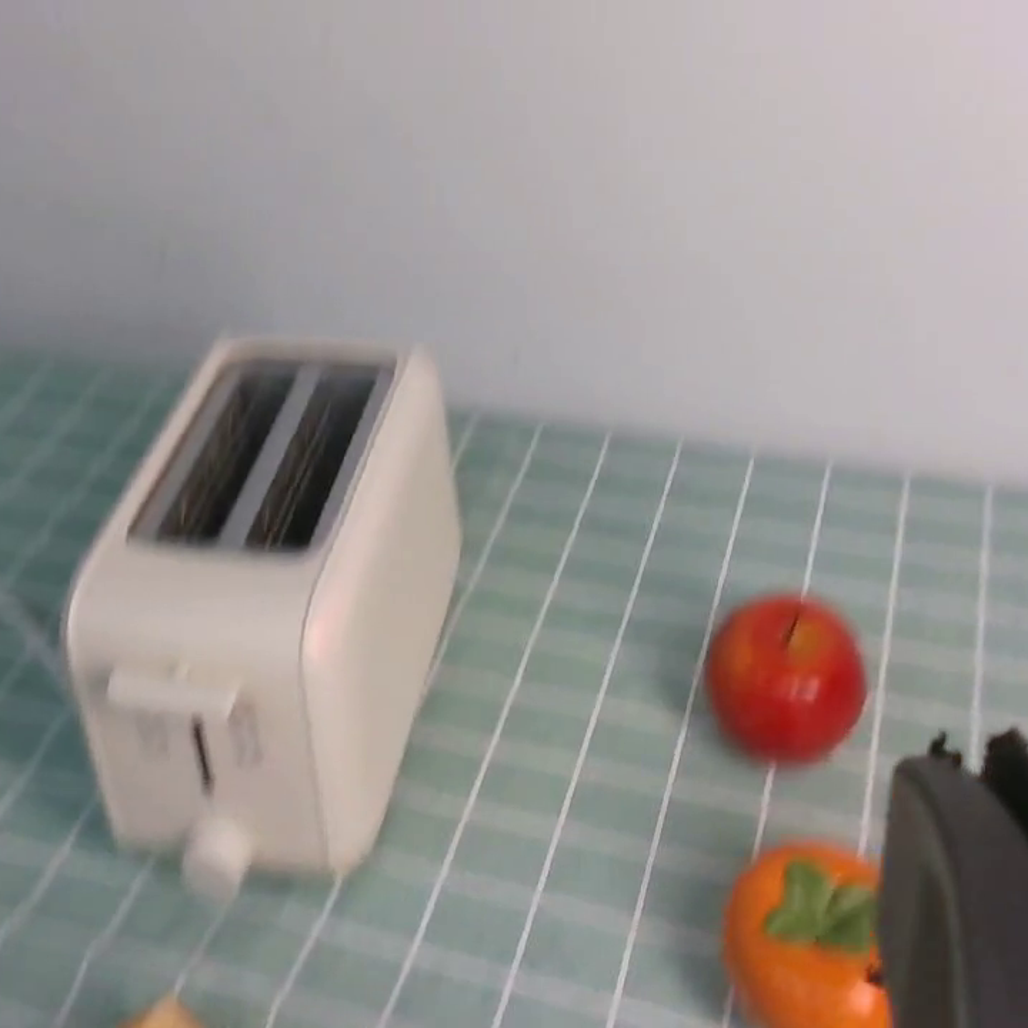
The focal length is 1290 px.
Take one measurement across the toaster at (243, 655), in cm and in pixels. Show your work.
Real span ~ 27.2 cm
Endpoints: (182, 872), (332, 341)
Apparent span = sqrt((332 - 182)**2 + (872 - 341)**2) = 552 px
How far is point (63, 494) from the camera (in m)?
0.894
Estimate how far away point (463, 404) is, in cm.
91.2
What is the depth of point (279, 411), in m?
0.644
